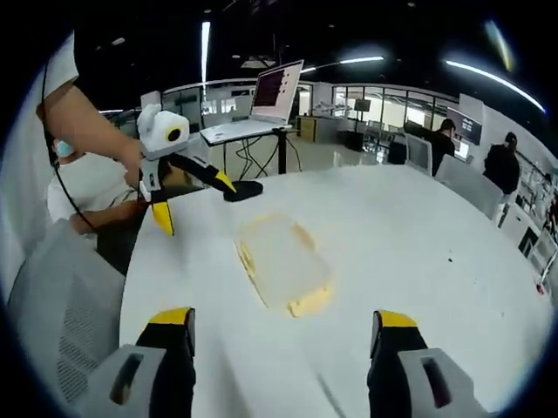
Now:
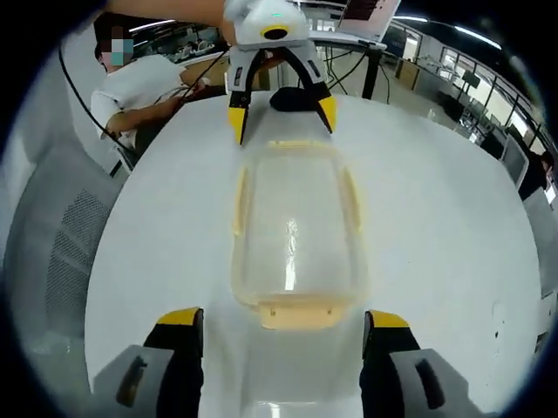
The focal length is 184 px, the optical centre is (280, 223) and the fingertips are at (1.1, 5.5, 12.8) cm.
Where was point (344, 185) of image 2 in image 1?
[298, 232]
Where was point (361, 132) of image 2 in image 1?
[292, 199]
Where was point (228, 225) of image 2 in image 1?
[243, 276]
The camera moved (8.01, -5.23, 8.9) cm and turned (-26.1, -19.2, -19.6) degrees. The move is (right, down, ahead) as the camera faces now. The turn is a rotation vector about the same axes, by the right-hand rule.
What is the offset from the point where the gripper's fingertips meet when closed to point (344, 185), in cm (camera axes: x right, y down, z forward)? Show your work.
In image 1: (298, 232)
Lens distortion: too large to triangulate
Estimated depth ≈ 19.1 cm
Right of the camera ≈ 7.1 cm
Down from the camera ≈ -4.2 cm
From the fingertips = (right, down, depth) - fingertips = (7.1, -4.2, 19.1) - (1.1, 5.5, 12.8) = (6.0, -9.7, 6.3) cm
Is that point where the fingertips would close? no
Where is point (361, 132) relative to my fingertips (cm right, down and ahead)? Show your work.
In image 1: (292, 199)
Lens distortion: too large to triangulate
Estimated depth ≈ 24.5 cm
Right of the camera ≈ 12.8 cm
Down from the camera ≈ -14.3 cm
From the fingertips = (right, down, depth) - fingertips = (12.8, -14.3, 24.5) - (1.1, 5.5, 12.8) = (11.7, -19.8, 11.7) cm
Is that point where the fingertips would close? no
